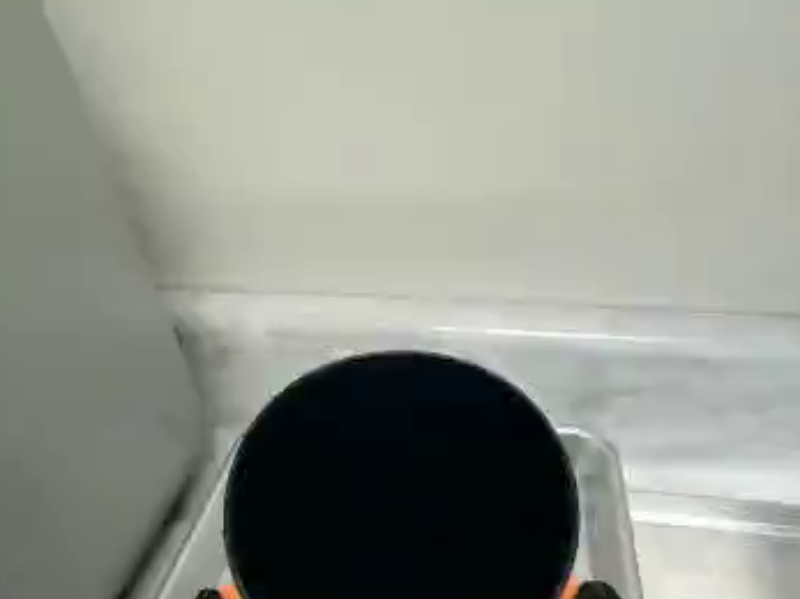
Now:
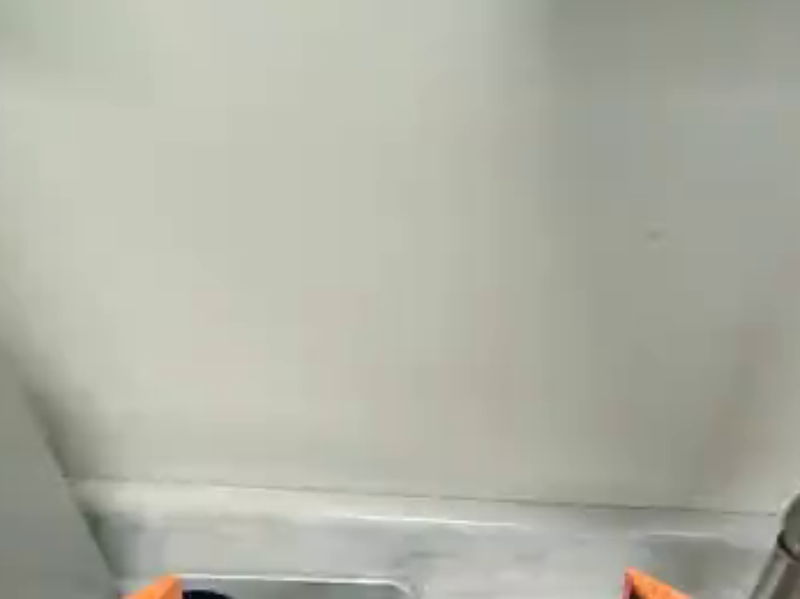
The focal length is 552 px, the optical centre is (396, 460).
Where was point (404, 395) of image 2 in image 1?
[646, 126]
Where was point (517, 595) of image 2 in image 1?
[750, 452]
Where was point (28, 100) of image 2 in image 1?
out of view
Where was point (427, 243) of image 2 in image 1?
out of view
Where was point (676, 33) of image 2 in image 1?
out of view
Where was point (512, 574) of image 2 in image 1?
[752, 421]
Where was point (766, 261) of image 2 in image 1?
out of view
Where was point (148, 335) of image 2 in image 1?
[260, 36]
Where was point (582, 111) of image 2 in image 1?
out of view
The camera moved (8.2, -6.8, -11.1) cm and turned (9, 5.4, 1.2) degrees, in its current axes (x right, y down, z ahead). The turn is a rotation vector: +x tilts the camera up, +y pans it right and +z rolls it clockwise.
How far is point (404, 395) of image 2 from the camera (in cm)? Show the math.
In image 1: (646, 126)
Lens distortion: small
Corrected for the turn = (646, 126) rotated by (-9, -5.4, -1.2) degrees = (564, 240)
Shift in x = 564 − 404 = 160 px
Pixels from centre = 564 − 396 = 168 px
Depth = (focal length × move right − pixels from centre × move ahead) ÷ shift = (552 × 8.2 − 168 × (-11.1)) ÷ 160 = (4526.4 − (-1864.8)) ÷ 160 = 6391.2 ÷ 160 = 39.9 cm
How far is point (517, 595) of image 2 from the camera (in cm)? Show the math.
In image 1: (750, 452)
Lens distortion: small
Corrected for the turn = (750, 452) rotated by (-9, -5.4, -1.2) degrees = (684, 531)
Shift in x = 684 − 517 = 167 px
Pixels from centre = 684 − 396 = 288 px
Depth = (focal length × move right − pixels from centre × move ahead) ÷ shift = (552 × 8.2 − 288 × (-11.1)) ÷ 167 = (4526.4 − (-3196.8)) ÷ 167 = 7723.2 ÷ 167 = 46.2 cm
